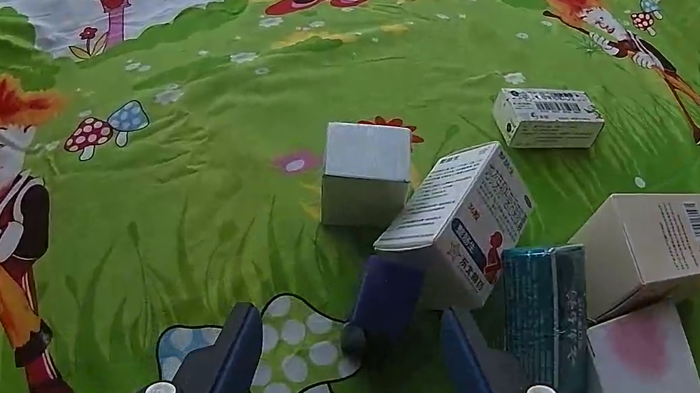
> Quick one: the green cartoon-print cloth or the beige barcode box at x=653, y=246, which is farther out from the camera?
The more distant is the green cartoon-print cloth.
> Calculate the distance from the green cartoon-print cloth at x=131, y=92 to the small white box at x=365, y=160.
Around 19.7 cm, point to point.
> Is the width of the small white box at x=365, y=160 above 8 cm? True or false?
False
